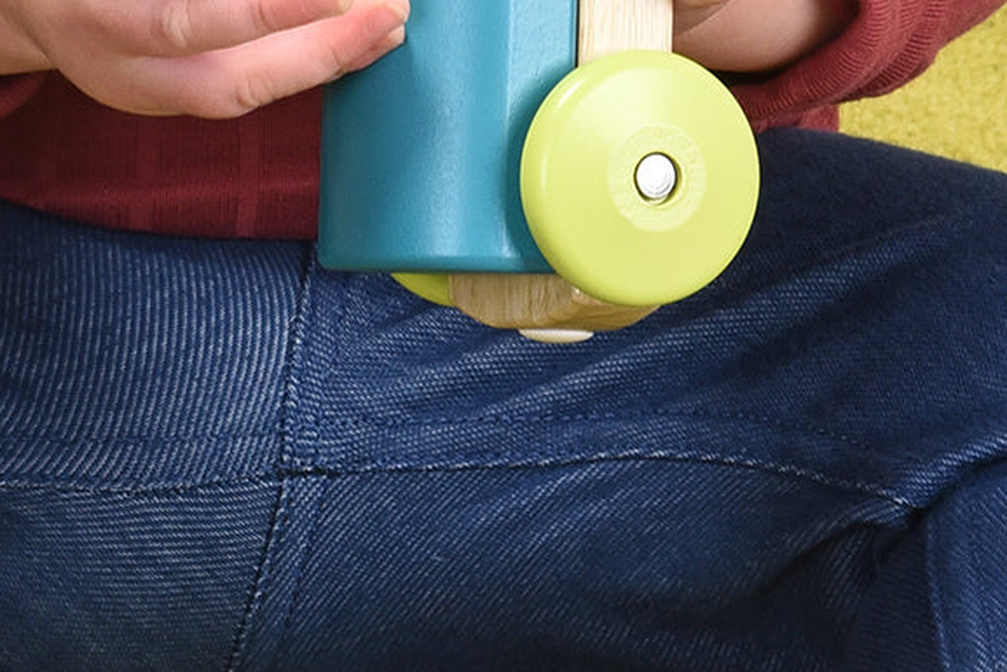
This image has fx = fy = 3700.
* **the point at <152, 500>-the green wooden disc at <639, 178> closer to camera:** the green wooden disc at <639, 178>
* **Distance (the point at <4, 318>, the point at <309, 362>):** 6.8 cm
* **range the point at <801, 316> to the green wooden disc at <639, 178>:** 18.6 cm
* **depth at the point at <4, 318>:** 80.8 cm
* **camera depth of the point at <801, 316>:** 81.3 cm
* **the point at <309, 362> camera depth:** 79.9 cm
